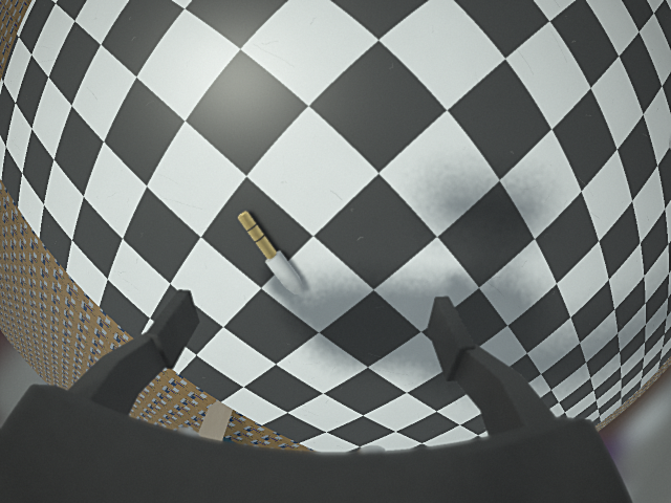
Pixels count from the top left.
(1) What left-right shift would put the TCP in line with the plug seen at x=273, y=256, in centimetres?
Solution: 2.4 centimetres left
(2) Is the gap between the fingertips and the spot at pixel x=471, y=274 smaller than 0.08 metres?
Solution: No
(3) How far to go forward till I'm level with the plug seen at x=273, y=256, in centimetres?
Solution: 4.7 centimetres
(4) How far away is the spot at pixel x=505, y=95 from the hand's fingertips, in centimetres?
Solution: 14.9 centimetres
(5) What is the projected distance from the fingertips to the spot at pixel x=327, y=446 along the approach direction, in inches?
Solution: 2.0 inches
